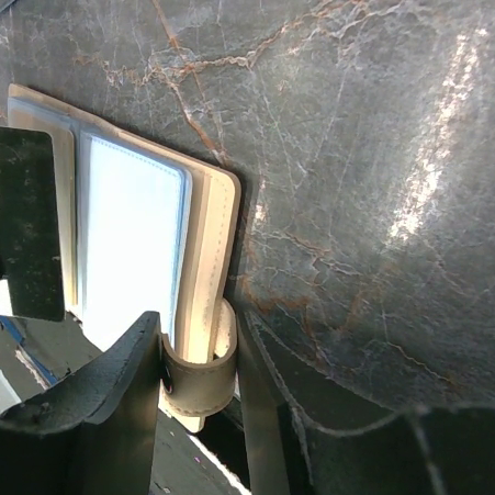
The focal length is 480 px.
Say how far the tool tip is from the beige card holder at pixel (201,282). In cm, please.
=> 1.3
